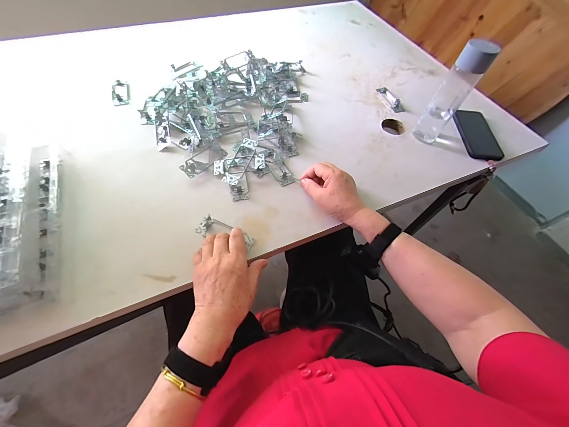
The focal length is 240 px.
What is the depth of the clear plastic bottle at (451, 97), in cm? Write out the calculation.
Opposite edges: (488, 40), (418, 140)
Physical size: about 26.0 cm
Size in the image = sqrt((488 - 418)^2 + (140 - 40)^2) = 122 px
Distance = focal length * physical size / size in the image = 240 * 26.0 / 122 = 51.1 cm
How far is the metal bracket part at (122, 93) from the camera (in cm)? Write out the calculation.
Opposite edges: (118, 79), (118, 106)
Physical size: about 6.6 cm
Size in the image = 106 - 79 = 27 px
Distance = focal length * physical size / size in the image = 240 * 6.6 / 27 = 58.7 cm
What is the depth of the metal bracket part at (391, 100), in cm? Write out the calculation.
Opposite edges: (381, 87), (400, 112)
Physical size: about 8.5 cm
Size in the image = sqrt((400 - 381)^2 + (112 - 87)^2) = 31 px
Distance = focal length * physical size / size in the image = 240 * 8.5 / 31 = 65.8 cm
